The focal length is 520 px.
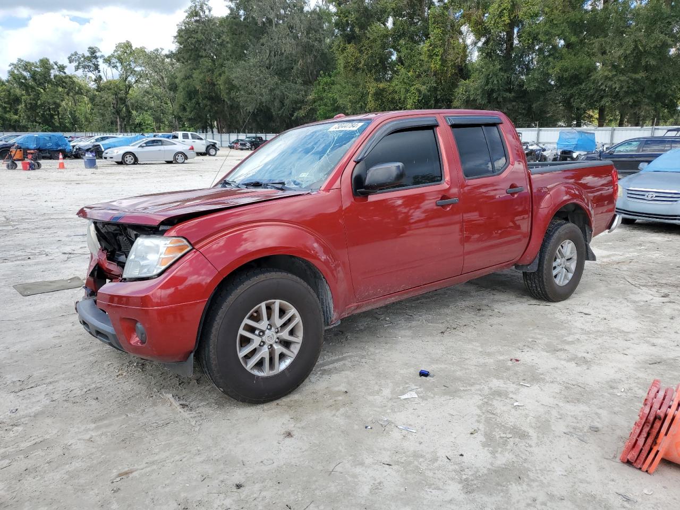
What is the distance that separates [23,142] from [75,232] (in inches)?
1059

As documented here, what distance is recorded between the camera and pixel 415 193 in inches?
158

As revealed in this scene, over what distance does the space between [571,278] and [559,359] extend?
66.5 inches

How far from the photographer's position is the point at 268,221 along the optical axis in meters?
3.27

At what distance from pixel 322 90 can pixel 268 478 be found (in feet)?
193

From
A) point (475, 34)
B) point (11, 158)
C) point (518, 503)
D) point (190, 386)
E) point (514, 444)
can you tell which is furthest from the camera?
point (475, 34)

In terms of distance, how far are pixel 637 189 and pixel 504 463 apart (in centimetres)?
849

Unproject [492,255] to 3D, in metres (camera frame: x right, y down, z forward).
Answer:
(1.35, 0.00, 4.63)

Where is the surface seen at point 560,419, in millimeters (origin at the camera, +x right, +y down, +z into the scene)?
(1330, 993, 3162)

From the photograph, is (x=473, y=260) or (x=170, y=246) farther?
(x=473, y=260)

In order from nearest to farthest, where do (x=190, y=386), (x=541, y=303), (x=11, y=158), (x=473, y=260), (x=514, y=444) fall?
(x=514, y=444)
(x=190, y=386)
(x=473, y=260)
(x=541, y=303)
(x=11, y=158)

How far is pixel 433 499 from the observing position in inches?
97.4

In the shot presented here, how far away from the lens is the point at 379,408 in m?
3.30

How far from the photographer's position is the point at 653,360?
3961mm

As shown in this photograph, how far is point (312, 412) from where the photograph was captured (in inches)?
129

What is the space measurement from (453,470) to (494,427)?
20.2 inches

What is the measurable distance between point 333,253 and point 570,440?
5.94 ft

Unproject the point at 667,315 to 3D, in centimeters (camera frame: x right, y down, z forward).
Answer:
(310, 57, 496)

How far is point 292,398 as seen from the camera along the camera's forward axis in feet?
11.3

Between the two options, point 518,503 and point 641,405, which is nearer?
point 518,503

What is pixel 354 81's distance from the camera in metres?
49.4

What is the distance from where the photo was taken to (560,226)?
516 centimetres
